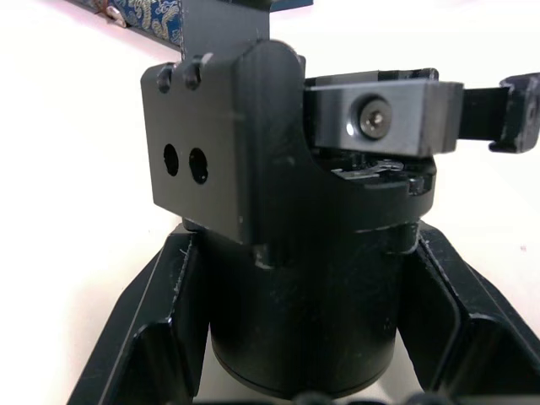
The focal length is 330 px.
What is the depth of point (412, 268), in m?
0.072
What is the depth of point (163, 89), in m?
0.063
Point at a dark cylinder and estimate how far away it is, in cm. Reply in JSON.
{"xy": [306, 324], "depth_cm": 6.7}
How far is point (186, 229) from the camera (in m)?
0.076
